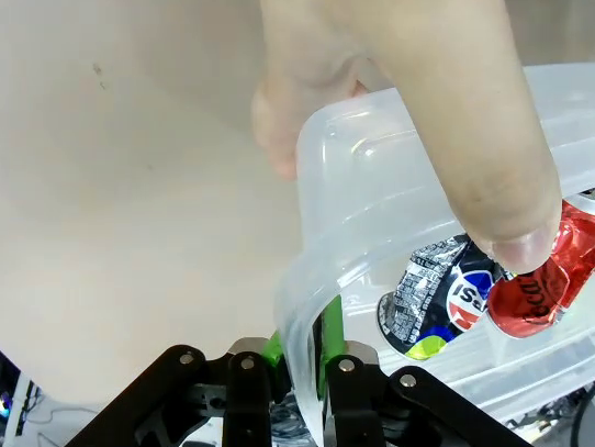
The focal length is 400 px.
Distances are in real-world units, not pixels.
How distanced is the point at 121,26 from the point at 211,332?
0.332 meters

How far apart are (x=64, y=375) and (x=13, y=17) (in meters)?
0.459

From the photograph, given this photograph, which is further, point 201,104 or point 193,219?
point 193,219

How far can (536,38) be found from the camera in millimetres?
283

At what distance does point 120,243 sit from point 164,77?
6.48 inches

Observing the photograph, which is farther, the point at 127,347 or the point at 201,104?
the point at 127,347

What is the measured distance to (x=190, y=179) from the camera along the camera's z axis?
1.056 ft

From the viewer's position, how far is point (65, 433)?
2.194 m

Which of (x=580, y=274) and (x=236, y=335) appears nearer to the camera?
(x=580, y=274)

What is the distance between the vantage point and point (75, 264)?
355 mm

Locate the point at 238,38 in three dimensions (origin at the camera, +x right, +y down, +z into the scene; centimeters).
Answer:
(-4.1, -13.1, 26.1)

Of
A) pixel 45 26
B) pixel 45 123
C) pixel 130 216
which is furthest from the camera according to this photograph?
pixel 130 216

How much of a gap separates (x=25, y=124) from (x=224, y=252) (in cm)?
21.5

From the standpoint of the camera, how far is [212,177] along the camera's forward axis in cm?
32.4

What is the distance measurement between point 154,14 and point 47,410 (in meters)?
2.693

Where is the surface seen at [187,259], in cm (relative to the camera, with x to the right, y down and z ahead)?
(-10.6, 3.5, 37.1)

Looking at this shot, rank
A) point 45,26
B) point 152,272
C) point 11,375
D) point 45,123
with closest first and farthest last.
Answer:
1. point 45,26
2. point 45,123
3. point 152,272
4. point 11,375

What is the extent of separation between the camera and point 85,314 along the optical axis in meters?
0.398

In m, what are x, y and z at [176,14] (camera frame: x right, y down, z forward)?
(-0.084, -0.145, 0.243)

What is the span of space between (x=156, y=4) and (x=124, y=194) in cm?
16.1

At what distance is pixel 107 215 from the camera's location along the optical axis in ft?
1.081

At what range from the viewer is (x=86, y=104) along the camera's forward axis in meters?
0.268

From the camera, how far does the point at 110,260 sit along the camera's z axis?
35.9 centimetres
